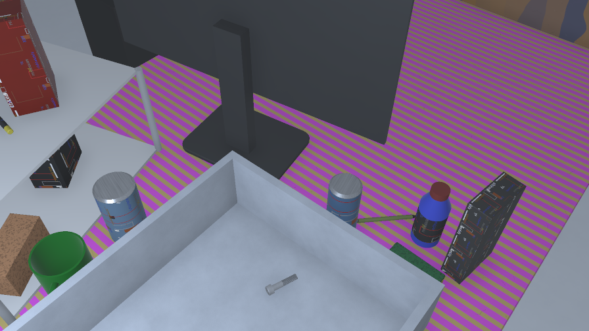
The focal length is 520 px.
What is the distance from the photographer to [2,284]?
2.569 ft

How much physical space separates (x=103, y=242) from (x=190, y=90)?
0.42 meters

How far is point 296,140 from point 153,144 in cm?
29.1

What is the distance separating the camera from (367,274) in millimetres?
792

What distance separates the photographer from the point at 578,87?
1191 millimetres

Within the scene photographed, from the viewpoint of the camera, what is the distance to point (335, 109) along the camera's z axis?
85.3 cm

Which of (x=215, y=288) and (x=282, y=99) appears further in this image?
(x=282, y=99)

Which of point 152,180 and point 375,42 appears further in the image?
point 152,180

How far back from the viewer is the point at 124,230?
0.85 meters

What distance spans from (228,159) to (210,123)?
244 mm

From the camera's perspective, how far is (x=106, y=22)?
77.39 inches

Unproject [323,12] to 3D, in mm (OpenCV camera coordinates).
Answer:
(41, -219, 741)

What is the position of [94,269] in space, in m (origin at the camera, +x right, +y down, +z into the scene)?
(-0.276, 0.144, 0.714)

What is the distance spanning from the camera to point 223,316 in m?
0.79

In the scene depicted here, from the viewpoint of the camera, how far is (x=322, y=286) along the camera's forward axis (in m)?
0.83

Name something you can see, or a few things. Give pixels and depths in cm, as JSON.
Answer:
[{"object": "bottle", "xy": [431, 215], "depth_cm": 82.2}, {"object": "can", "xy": [345, 197], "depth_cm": 78.9}, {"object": "box", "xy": [18, 251], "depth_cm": 79.2}]

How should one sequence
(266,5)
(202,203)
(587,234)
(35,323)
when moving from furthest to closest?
(587,234) → (202,203) → (266,5) → (35,323)

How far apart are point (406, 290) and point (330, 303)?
0.418 feet
